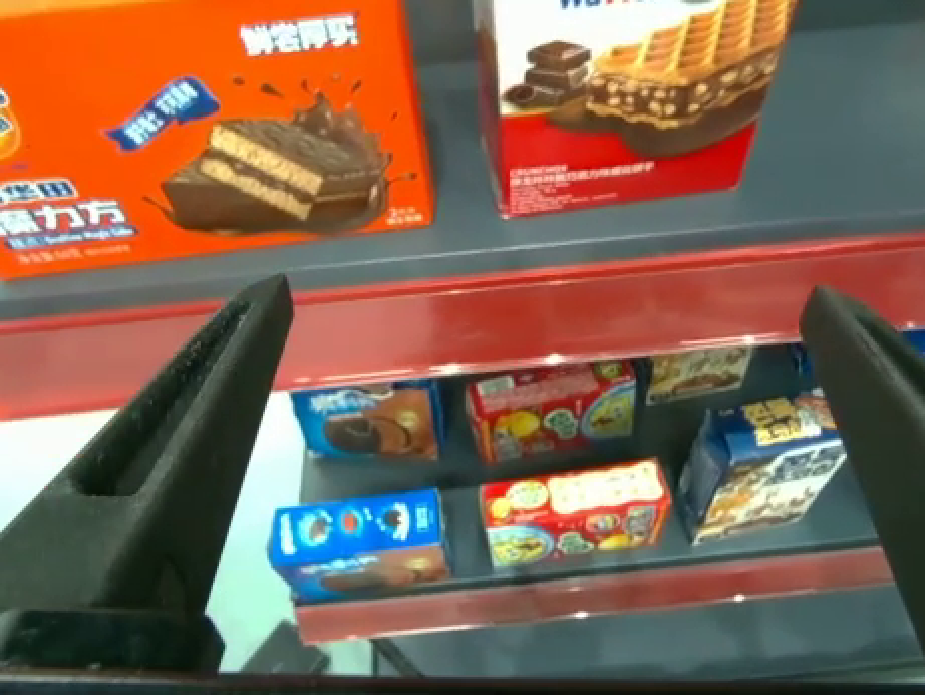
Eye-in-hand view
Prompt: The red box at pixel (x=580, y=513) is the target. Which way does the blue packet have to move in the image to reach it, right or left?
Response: right

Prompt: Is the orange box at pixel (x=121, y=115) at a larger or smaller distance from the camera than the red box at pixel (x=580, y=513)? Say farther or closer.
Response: closer

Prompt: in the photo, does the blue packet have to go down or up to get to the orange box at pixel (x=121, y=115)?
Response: up

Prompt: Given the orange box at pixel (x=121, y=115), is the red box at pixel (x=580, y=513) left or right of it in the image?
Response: right

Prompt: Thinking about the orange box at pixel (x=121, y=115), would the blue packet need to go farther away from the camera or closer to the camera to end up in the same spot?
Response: closer

